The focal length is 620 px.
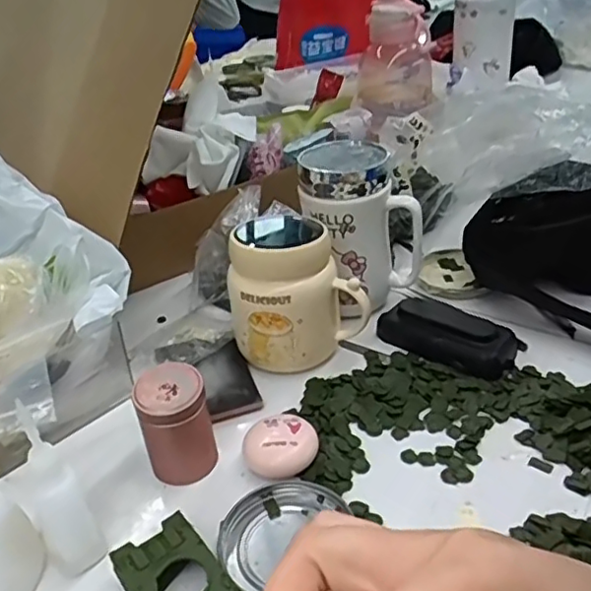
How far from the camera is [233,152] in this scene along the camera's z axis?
0.620 metres

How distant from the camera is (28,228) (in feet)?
1.548

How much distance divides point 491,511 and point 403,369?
0.138m

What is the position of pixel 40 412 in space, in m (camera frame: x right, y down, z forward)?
(-0.153, 0.070, 0.370)

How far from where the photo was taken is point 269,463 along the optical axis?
39.4cm

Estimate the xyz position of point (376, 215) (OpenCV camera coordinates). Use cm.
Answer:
(6.7, -6.6, 50.8)

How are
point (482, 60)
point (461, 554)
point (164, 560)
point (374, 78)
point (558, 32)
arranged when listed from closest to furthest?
point (461, 554)
point (164, 560)
point (374, 78)
point (482, 60)
point (558, 32)

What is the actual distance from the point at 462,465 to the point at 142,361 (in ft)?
0.867

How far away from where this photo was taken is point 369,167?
48.7 cm

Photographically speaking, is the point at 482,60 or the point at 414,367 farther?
the point at 482,60

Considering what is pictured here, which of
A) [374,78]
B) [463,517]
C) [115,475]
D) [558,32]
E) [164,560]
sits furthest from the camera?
[558,32]

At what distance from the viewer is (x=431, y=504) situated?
0.378 meters

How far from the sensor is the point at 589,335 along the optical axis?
489 mm

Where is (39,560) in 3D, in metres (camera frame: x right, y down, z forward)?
(-0.145, 0.151, 0.350)

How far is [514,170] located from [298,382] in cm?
25.4

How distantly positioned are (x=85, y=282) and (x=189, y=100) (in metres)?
0.271

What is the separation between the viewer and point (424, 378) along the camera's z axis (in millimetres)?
468

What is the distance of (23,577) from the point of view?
13.27 inches

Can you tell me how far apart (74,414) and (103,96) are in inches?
10.51

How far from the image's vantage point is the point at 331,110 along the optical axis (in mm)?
703

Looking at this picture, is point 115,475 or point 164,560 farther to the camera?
point 115,475

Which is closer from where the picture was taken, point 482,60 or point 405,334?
point 405,334

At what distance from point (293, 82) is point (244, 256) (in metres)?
0.606
